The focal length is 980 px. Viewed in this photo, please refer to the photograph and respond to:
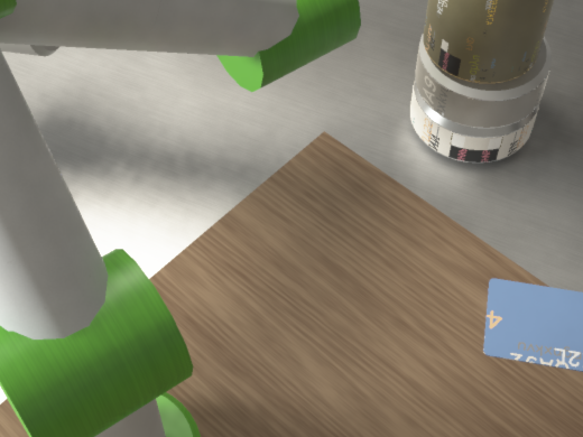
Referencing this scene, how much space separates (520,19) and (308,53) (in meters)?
0.12

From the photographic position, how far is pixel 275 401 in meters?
0.56

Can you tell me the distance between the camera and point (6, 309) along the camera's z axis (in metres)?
0.38

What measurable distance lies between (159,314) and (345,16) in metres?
0.24

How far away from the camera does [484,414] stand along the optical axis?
55.5cm

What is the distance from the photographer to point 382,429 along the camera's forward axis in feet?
1.80

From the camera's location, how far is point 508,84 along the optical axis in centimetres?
60.8

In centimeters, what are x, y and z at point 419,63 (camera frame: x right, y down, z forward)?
(8.3, -10.1, 63.1)

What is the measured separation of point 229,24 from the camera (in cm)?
49.0

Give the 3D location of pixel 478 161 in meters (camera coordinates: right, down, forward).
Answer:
(0.125, -0.038, 0.655)

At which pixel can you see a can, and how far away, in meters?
[490, 1], 0.550 meters

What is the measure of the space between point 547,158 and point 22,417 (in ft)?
1.37

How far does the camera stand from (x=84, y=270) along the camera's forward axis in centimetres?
38.5

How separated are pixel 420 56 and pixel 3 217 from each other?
34.3cm

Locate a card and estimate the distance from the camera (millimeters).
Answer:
[560, 328], 586 millimeters

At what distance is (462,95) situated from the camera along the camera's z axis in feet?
2.00
